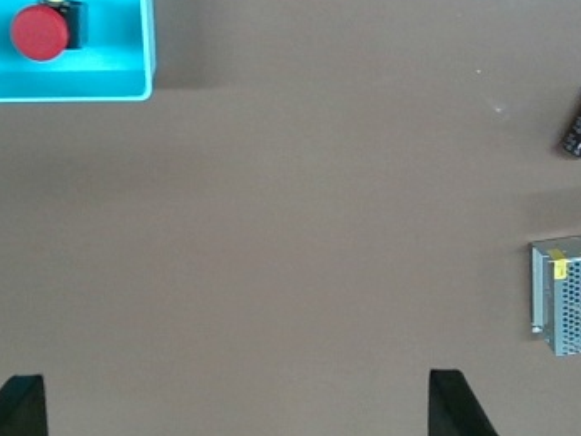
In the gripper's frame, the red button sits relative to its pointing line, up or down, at 114 millimeters up.
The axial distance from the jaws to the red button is 290 millimeters.
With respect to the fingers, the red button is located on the left.
